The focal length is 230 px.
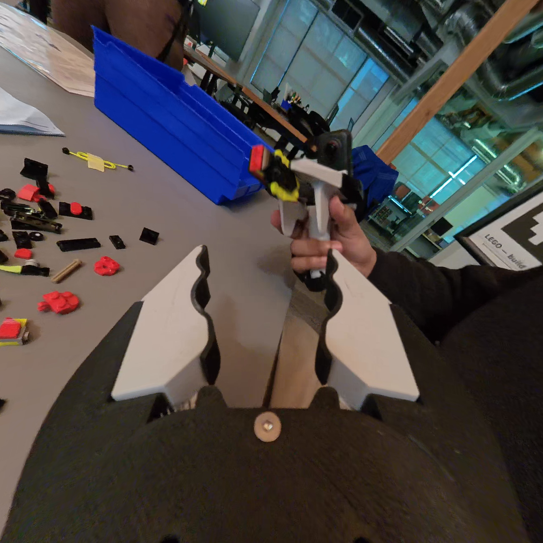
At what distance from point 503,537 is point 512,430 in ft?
0.688

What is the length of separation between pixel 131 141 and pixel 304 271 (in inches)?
14.21

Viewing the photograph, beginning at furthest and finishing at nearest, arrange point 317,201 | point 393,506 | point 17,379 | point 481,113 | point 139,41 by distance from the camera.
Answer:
point 481,113
point 139,41
point 317,201
point 17,379
point 393,506

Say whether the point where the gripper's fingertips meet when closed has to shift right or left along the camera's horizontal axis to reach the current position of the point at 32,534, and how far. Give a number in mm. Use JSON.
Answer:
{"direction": "left", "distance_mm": 41}

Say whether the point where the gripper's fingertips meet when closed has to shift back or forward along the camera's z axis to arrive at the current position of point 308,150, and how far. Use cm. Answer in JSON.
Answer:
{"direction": "forward", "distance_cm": 133.5}

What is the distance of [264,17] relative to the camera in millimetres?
4891

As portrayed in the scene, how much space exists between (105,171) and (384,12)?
5.570 m

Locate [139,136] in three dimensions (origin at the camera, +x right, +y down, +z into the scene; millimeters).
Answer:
(-223, -228, 383)

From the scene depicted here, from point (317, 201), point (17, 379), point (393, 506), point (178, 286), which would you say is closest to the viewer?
point (393, 506)

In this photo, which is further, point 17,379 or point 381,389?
point 17,379

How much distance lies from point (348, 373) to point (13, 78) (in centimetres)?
52.7

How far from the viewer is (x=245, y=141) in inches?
20.47

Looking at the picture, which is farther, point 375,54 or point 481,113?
point 375,54

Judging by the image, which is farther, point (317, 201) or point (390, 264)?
point (390, 264)

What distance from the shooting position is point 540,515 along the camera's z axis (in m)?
0.138

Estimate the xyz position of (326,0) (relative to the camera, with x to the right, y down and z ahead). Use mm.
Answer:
(1070, -5261, 4431)

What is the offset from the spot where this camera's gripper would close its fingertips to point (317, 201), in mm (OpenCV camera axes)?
(41, -49, 53)

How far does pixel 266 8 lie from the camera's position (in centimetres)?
473.0

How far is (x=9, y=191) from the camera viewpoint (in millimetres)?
190

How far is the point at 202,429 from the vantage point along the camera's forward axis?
49 millimetres

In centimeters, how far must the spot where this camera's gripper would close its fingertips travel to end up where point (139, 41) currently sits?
129.4

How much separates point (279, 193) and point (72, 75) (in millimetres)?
528

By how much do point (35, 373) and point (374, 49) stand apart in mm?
6668

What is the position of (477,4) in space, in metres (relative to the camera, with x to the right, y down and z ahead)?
(2.281, -2.961, 2.526)

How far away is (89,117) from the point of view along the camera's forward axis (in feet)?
1.153

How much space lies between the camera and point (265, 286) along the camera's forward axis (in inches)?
12.52

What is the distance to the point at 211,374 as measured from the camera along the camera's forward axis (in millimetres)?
73
